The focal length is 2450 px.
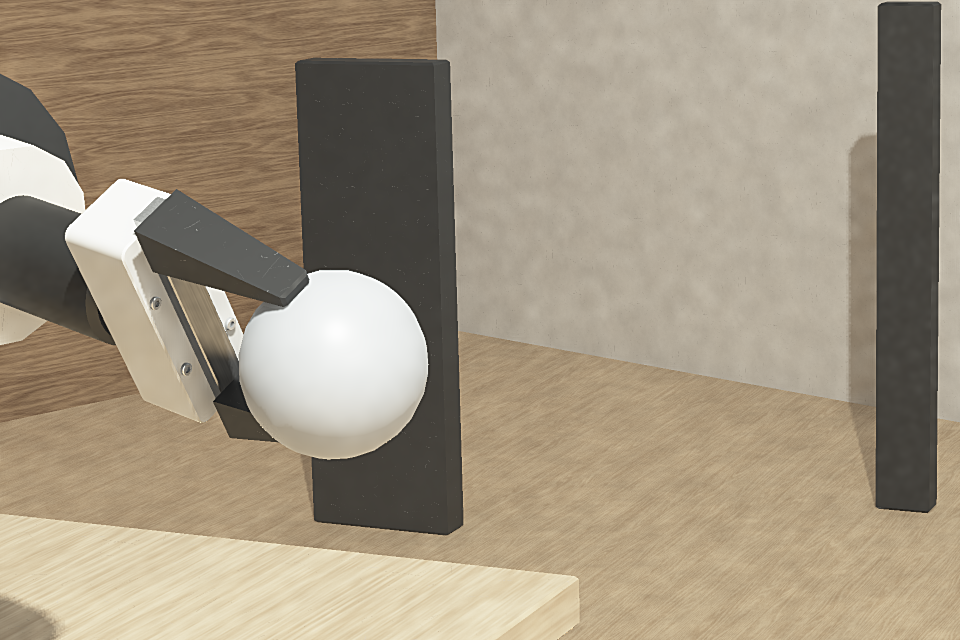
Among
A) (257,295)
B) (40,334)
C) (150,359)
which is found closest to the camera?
(257,295)

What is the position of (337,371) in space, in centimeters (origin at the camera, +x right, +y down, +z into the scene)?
(-4.8, 1.7, 83.2)

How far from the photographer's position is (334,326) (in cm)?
83.5

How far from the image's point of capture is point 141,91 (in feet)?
15.141

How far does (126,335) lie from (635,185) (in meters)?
3.891

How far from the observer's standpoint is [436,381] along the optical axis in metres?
3.636

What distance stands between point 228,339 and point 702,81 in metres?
3.750

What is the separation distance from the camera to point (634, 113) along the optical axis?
4742 mm

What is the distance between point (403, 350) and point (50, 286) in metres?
0.156

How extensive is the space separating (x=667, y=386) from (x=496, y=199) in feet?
2.141

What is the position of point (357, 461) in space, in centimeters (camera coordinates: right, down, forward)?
(-18.6, 21.4, 371.9)

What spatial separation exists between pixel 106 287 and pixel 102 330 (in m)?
0.029

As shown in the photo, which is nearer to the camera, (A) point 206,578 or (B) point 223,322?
(B) point 223,322

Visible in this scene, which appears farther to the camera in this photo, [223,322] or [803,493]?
[803,493]

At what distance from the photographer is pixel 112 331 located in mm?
916

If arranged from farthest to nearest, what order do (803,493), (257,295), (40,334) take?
(40,334), (803,493), (257,295)

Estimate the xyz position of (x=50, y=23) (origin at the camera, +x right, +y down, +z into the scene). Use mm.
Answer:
(-780, -539, 4457)

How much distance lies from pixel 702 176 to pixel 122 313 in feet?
12.431

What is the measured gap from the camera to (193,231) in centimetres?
86.0

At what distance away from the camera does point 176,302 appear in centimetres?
89.2

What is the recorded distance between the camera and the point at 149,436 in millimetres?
4352

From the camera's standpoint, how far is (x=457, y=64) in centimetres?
508.3
